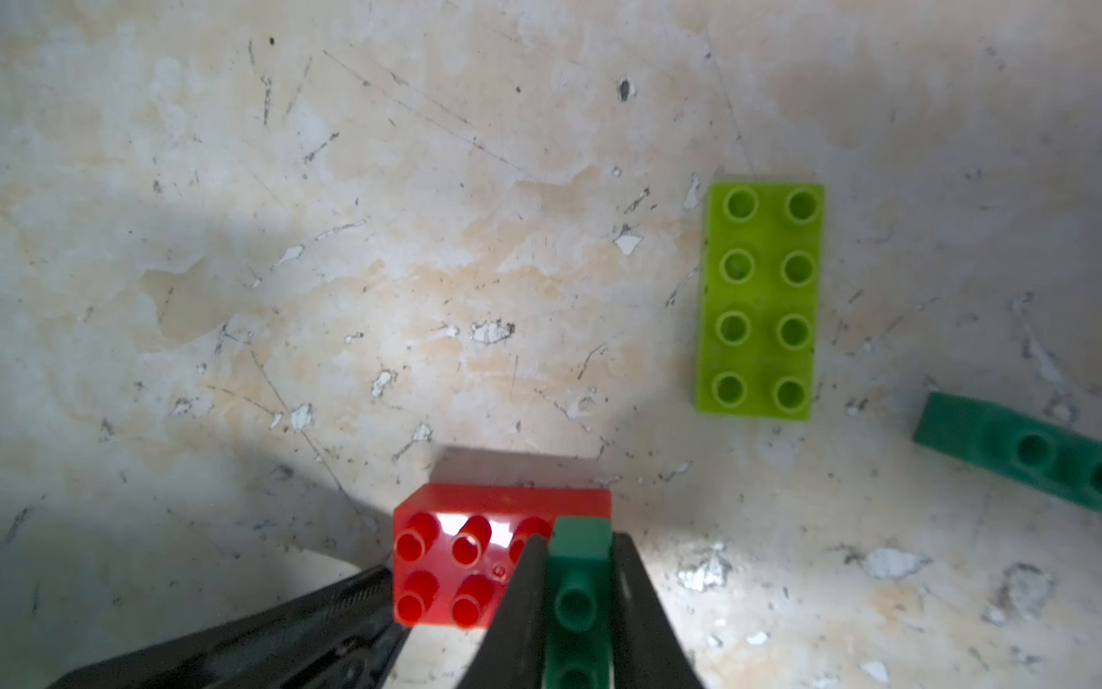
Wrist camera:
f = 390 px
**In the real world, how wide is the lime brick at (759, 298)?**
Looks like 3.1 cm.

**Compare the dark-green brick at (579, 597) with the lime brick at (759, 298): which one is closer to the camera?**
The dark-green brick is closer.

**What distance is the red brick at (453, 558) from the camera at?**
I'd estimate 10.6 cm.

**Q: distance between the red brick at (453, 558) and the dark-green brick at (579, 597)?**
Best guess: 4.4 cm.

